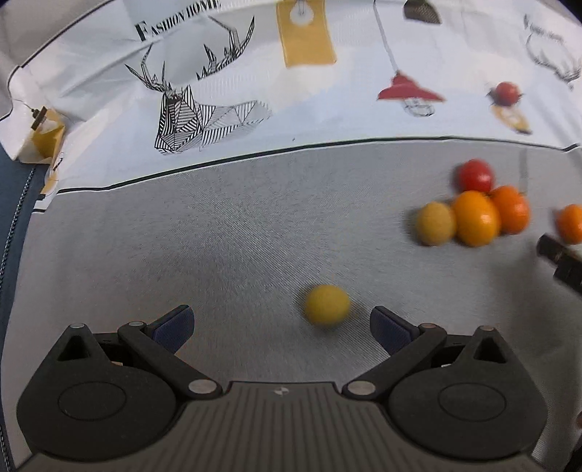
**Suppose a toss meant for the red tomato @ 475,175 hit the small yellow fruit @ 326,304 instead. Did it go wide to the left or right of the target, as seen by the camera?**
left

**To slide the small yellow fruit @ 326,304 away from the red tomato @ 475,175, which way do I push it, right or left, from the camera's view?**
left

